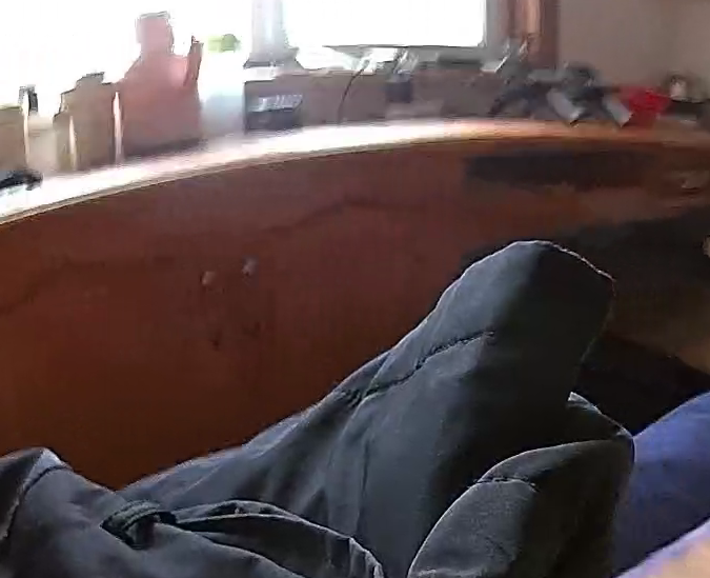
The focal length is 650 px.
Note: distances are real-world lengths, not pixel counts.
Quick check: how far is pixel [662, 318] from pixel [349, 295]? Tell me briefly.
About 56.9 cm apart.
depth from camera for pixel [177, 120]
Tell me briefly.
It's 102.0 cm away.
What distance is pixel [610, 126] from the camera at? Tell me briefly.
About 129.4 cm.
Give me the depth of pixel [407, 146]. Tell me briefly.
Its depth is about 92.9 cm.
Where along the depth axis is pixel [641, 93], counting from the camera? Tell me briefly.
143.6 cm from the camera.
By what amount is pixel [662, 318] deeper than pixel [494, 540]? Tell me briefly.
99.6 cm farther.
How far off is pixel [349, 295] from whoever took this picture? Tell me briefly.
Its depth is about 94.4 cm.
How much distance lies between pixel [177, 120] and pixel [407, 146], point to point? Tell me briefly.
roughly 37.8 cm
